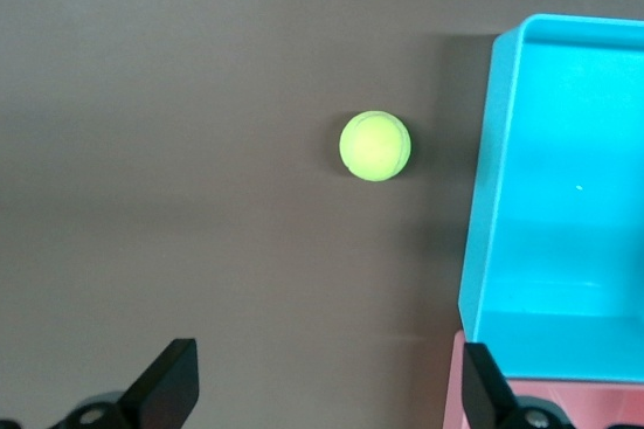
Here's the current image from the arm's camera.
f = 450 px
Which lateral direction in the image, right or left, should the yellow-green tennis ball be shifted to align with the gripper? left
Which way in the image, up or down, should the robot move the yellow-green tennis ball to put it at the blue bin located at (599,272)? down
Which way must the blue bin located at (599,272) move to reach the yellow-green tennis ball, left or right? left
